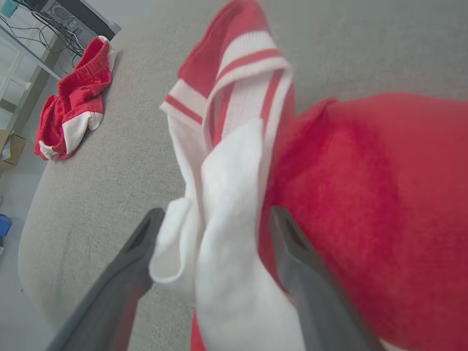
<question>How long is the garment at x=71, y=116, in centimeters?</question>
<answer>17.3 cm</answer>
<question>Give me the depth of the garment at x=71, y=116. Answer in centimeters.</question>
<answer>31.1 cm</answer>
